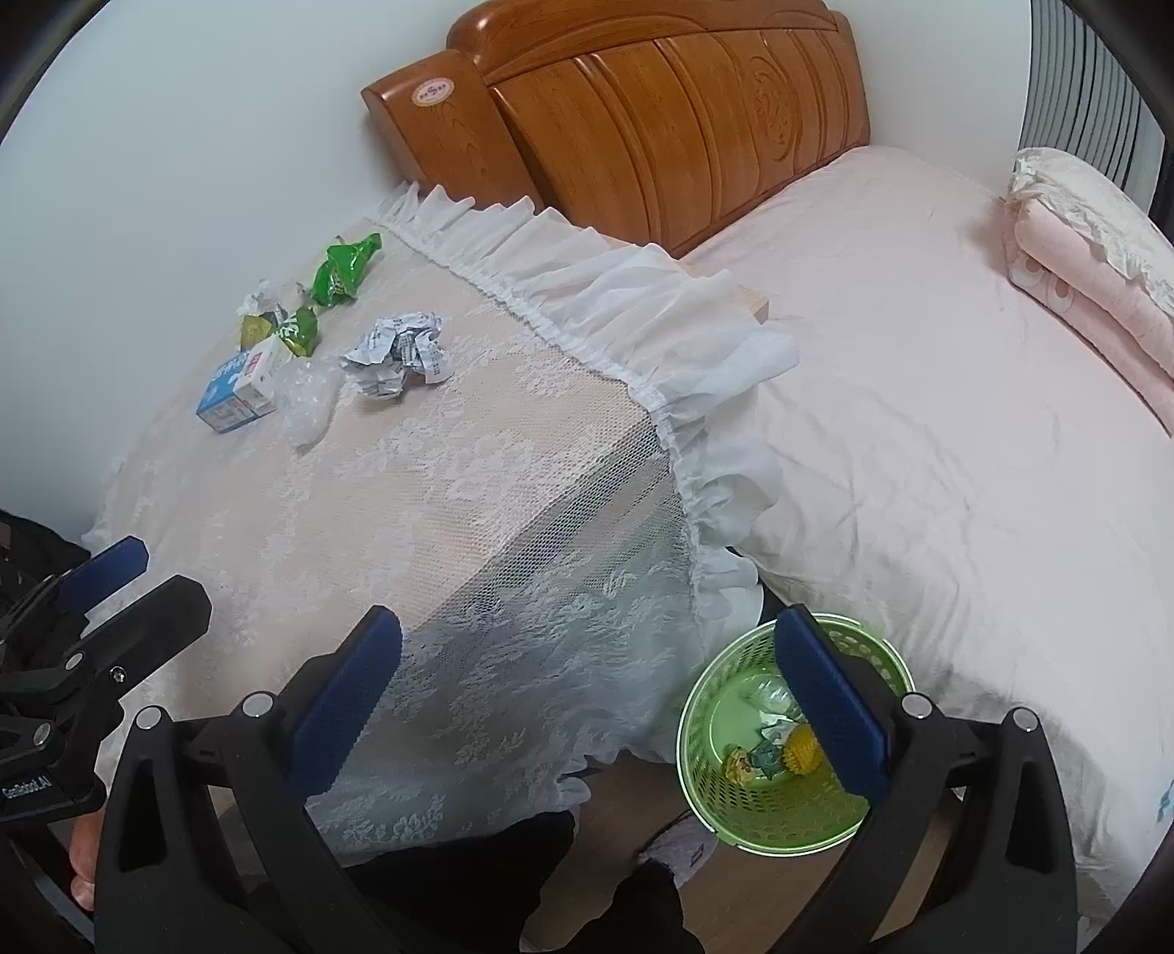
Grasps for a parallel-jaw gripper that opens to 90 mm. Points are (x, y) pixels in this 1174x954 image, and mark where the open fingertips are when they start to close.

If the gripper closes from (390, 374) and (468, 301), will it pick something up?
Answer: No

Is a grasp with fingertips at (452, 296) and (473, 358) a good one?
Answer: No

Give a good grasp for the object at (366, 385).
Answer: [[348, 393], [454, 319]]

